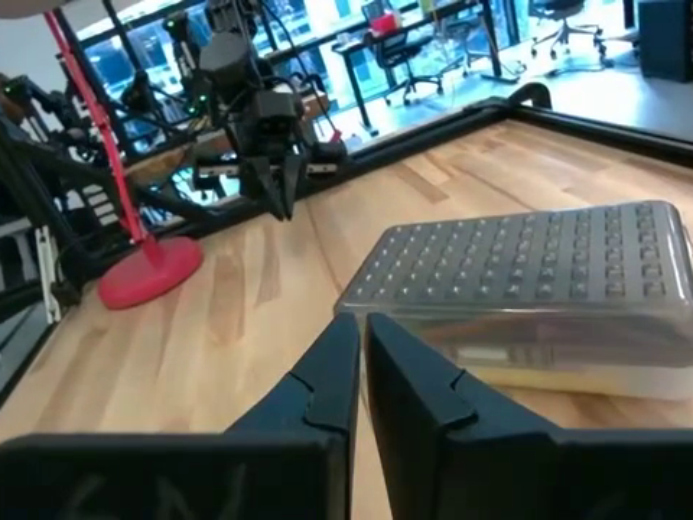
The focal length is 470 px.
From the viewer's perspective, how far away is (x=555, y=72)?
156.34 inches

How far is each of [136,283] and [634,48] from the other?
4239mm

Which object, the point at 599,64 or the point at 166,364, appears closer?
the point at 166,364

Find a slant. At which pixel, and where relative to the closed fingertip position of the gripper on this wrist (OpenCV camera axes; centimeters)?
(545, 291), offset (9.8, -0.3, 14.1)

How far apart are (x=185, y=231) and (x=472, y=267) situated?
541 mm

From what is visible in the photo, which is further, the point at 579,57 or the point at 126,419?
the point at 579,57

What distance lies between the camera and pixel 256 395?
368 mm

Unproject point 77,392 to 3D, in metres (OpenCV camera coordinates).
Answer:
(-0.266, 0.130, 0.449)

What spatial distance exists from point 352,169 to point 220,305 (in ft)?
1.08

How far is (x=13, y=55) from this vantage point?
3304 mm

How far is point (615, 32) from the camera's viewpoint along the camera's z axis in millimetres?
3897

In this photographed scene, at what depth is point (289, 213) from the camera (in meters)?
0.52

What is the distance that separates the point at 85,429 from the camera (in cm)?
39.3

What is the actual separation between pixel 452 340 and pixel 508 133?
490 mm

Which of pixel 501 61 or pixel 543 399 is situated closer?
pixel 543 399

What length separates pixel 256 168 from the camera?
0.53m

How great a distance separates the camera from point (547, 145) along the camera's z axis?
59.1 centimetres

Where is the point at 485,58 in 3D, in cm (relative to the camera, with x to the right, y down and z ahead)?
(127.9, -185.4, 436.6)
